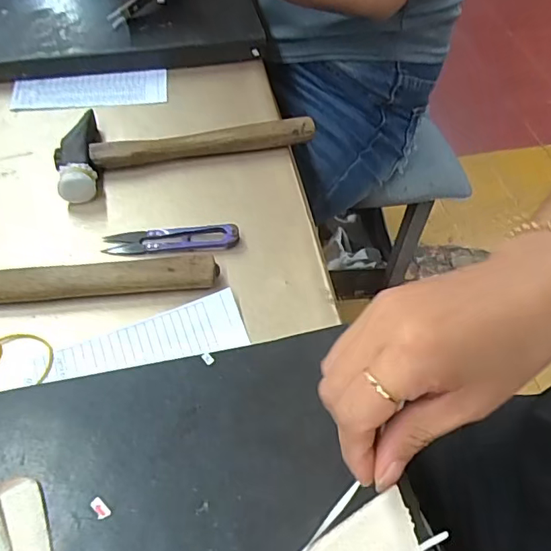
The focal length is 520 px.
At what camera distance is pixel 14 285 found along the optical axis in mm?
348

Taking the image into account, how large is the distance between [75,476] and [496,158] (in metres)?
1.499

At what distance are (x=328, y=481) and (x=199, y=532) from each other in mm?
71

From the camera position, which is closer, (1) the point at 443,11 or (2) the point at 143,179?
(2) the point at 143,179

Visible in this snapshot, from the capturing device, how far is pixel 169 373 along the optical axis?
0.312 metres

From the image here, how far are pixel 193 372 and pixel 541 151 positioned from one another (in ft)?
4.984

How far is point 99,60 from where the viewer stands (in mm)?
495

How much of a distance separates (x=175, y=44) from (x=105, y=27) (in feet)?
0.243

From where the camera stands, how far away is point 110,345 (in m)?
0.343

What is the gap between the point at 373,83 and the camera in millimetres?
613

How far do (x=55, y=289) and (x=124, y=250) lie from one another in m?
0.058

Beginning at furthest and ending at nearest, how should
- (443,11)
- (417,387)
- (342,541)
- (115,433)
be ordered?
(443,11) > (115,433) > (342,541) > (417,387)

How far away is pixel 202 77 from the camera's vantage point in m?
0.517

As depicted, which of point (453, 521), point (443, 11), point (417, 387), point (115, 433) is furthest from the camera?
point (443, 11)

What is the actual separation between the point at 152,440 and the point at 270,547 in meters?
0.085

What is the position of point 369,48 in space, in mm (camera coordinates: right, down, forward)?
(108, -260, 592)

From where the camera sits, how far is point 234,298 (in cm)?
36.2

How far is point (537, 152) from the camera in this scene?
1511mm

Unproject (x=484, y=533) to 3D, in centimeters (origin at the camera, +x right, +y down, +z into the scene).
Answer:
(14.6, 18.0, 36.1)

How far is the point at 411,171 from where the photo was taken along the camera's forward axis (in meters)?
0.734

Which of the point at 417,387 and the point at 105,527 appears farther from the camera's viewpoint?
the point at 105,527

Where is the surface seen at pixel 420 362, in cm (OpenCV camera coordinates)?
(5.8, 3.5, 20.7)

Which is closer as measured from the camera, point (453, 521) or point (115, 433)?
point (115, 433)
